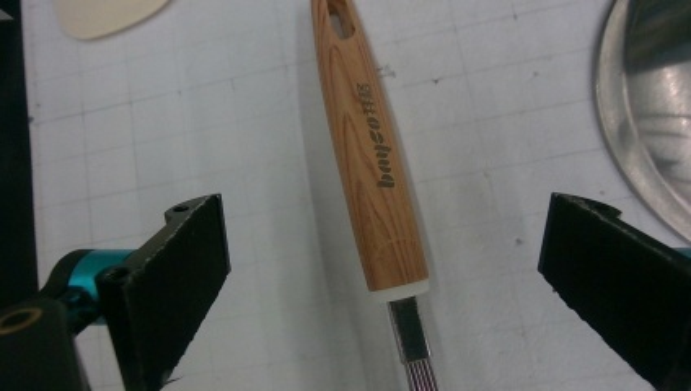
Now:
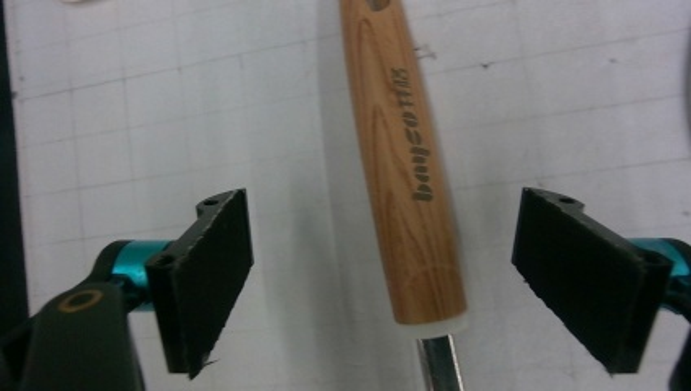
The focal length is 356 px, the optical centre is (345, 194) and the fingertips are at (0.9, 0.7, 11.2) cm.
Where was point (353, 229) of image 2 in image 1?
[333, 220]
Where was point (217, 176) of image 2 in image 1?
[213, 181]
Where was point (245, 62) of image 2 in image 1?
[236, 85]
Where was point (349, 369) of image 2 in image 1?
[334, 344]
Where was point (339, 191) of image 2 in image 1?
[320, 189]
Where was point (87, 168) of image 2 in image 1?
[96, 180]
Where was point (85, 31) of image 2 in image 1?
[96, 63]
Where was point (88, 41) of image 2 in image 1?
[99, 71]
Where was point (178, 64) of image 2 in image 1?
[178, 88]
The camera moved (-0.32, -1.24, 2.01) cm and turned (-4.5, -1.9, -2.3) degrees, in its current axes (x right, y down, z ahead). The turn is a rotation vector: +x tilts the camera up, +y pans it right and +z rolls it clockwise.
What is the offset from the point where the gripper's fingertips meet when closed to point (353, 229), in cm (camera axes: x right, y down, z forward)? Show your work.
Same point in image 1: (333, 220)
Lens distortion: small
Corrected for the turn = (333, 220) rotated by (4.5, 1.9, 2.3) degrees = (344, 192)
Parallax in y = 192 - 229 = -37 px
Pixels from centre = 192 - 194 = -2 px
Depth = (focal length * move down - pixels from centre * move ahead) / parallax = (356 * (-1.24) - (-2) * 2.01) / (-37) = (-441.44 - (-4.02)) / (-37) = -437.42 / (-37) = 11.8 cm
Right of the camera = (x - centre x) * depth / focal length = (353 - 345) * 11.8 / 356 = 0.3 cm
Down from the camera = (y - centre y) * depth / focal length = (229 - 194) * 11.8 / 356 = 1.2 cm
From the fingertips = (right, down, depth) - fingertips = (0.3, 1.2, 11.8) - (0.9, 0.7, 11.2) = (-0.6, 0.5, 0.6) cm
Would the fingertips close on that exact spot? yes
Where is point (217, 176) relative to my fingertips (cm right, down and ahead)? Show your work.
Same point in image 1: (213, 181)
Lens distortion: small
Corrected for the turn = (213, 181) rotated by (4.5, 1.9, 2.3) degrees = (227, 148)
Parallax in y = 148 - 176 = -28 px
Pixels from centre = 148 - 194 = -46 px
Depth = (focal length * move down - pixels from centre * move ahead) / parallax = (356 * (-1.24) - (-46) * 2.01) / (-28) = (-441.44 - (-92.46)) / (-28) = -348.98 / (-28) = 12.5 cm
Right of the camera = (x - centre x) * depth / focal length = (217 - 345) * 12.5 / 356 = -4.5 cm
Down from the camera = (y - centre y) * depth / focal length = (176 - 194) * 12.5 / 356 = -0.6 cm
From the fingertips = (right, down, depth) - fingertips = (-4.5, -0.6, 12.5) - (0.9, 0.7, 11.2) = (-5.4, -1.3, 1.3) cm
Would the fingertips close on that exact spot? no
